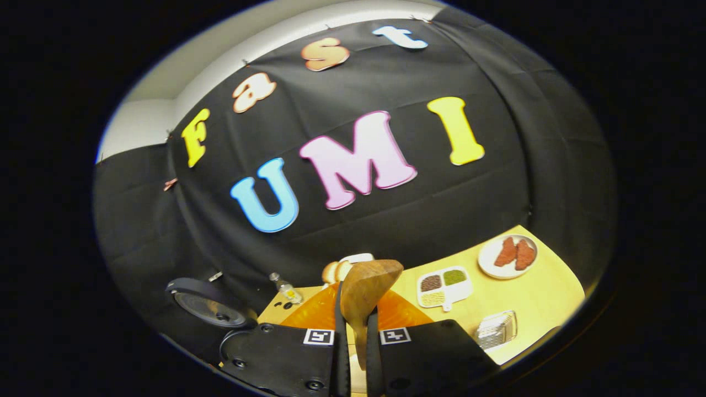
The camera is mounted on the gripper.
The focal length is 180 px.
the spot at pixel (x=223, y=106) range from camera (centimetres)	56.4
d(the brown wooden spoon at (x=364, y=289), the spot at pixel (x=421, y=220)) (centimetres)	60.9
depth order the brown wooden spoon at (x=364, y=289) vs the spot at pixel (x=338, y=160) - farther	spot at pixel (x=338, y=160)
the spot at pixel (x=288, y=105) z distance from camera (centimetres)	56.7
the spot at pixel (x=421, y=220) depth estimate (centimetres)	64.0
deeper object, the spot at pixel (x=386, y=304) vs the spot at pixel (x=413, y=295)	spot at pixel (x=413, y=295)
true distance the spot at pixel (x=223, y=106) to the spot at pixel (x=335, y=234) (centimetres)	92.4
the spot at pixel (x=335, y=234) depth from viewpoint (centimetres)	68.6
